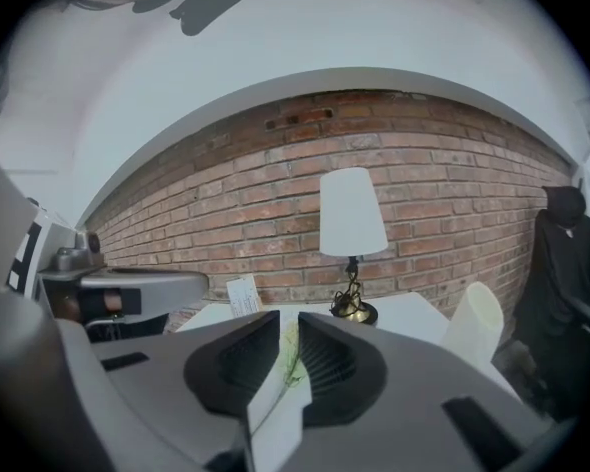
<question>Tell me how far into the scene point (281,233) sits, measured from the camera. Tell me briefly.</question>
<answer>I'd estimate 47.5 cm.</answer>
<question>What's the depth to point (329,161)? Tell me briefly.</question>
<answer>42.9 cm.</answer>
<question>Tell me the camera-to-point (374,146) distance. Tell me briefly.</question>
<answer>I'd say 40.2 cm.</answer>
